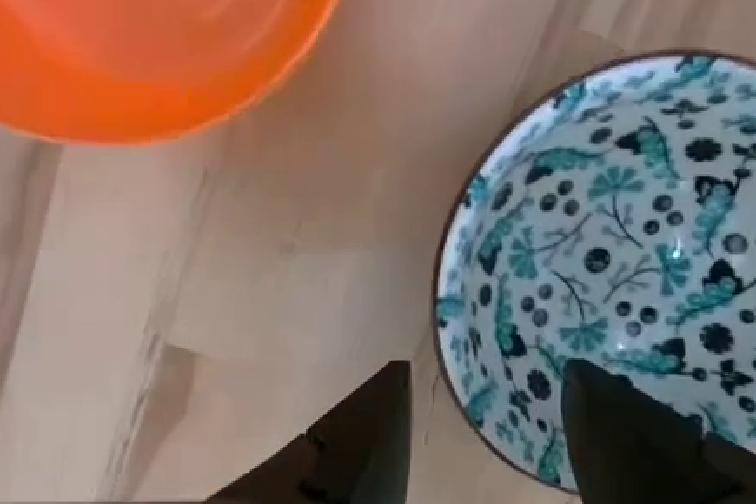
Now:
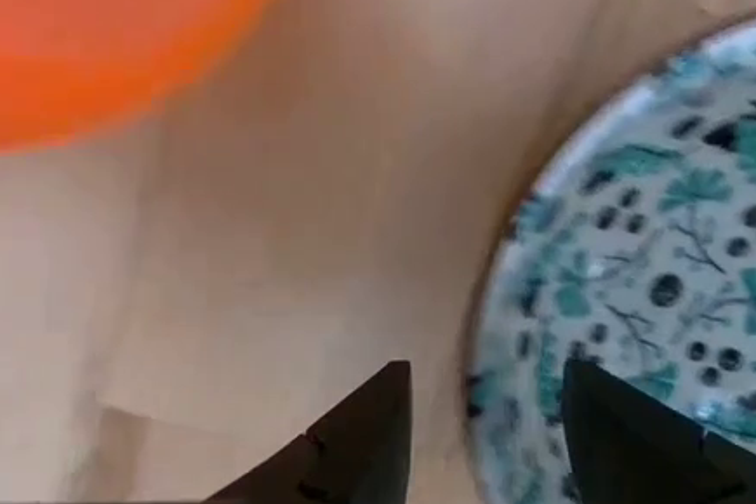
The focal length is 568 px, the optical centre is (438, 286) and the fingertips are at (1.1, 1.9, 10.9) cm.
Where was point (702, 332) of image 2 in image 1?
[628, 294]
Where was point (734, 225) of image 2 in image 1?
[647, 210]
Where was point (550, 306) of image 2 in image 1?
[505, 267]
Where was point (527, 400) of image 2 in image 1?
[488, 335]
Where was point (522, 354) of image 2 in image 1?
[484, 302]
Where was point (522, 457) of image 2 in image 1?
[479, 368]
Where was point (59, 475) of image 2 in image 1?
[127, 396]
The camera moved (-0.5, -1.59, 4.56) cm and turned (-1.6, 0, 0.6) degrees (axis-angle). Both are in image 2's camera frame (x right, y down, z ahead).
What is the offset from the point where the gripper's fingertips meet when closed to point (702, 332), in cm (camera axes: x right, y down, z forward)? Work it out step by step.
Match in image 1: (628, 294)
Lens distortion: small
Corrected for the turn = (628, 294) rotated by (1.6, 0, -0.6) degrees = (628, 276)
Parallax in x = 628 - 702 = -74 px
Pixels from centre = 628 - 438 = 190 px
Depth = (focal length · move right - pixels from centre · move ahead) / parallax = (568 · (-0.5) - 190 · 4.56) / (-74) = (-284 - 866.4) / (-74) = -1150.4 / (-74) = 15.5 cm
Right of the camera = (x - centre x) · depth / focal length = (702 - 438) · 15.5 / 568 = 7.2 cm
Down from the camera = (y - centre y) · depth / focal length = (332 - 286) · 15.5 / 568 = 1.3 cm
Offset = (right, down, depth) - fingertips = (7.2, 1.3, 15.5) - (1.1, 1.9, 10.9) = (6.1, -0.6, 4.6) cm
Would the fingertips close on that exact spot? no
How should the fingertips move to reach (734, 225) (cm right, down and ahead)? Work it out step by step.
Match in image 1: (647, 210)
Lens distortion: small
Corrected for the turn = (647, 210) rotated by (1.6, 0, -0.6) degrees = (647, 192)
Parallax in x = 647 - 734 = -87 px
Pixels from centre = 647 - 438 = 209 px
Depth = (focal length · move right - pixels from centre · move ahead) / parallax = (568 · (-0.5) - 209 · 4.56) / (-87) = (-284 - 953.04) / (-87) = -1237.04 / (-87) = 14.2 cm
Right of the camera = (x - centre x) · depth / focal length = (734 - 438) · 14.2 / 568 = 7.4 cm
Down from the camera = (y - centre y) · depth / focal length = (225 - 286) · 14.2 / 568 = -1.5 cm
Offset = (right, down, depth) - fingertips = (7.4, -1.5, 14.2) - (1.1, 1.9, 10.9) = (6.3, -3.4, 3.3) cm
Would the fingertips close on that exact spot? no
